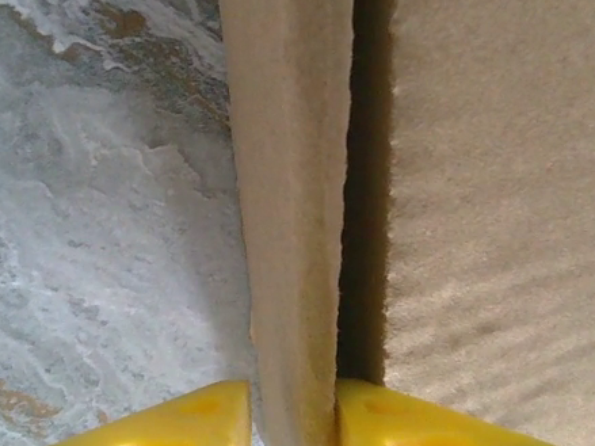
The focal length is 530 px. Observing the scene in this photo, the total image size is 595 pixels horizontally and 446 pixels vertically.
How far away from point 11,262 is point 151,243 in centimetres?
2.8

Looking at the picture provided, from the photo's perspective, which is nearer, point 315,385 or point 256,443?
point 315,385

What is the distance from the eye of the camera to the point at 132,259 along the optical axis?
0.378 ft

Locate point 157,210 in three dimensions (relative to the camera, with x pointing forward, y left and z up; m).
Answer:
(0.112, 0.030, 0.003)

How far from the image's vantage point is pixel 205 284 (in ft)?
0.409

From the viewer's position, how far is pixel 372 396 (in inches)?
3.22

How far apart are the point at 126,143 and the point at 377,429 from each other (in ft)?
0.229

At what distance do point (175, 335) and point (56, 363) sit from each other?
1.08 inches

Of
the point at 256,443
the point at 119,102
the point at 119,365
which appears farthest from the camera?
the point at 256,443

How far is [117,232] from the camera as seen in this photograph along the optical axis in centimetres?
11.1

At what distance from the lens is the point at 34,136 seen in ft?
0.318

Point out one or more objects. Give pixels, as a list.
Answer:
- upright end wall (288, 152)

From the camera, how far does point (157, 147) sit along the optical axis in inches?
4.18

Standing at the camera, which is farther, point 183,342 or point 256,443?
point 256,443

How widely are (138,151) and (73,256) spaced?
1.05 inches

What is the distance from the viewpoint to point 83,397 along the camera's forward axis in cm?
12.7

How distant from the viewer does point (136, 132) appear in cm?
10.3

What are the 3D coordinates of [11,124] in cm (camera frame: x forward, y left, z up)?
(9.5, 5.2, 1.8)
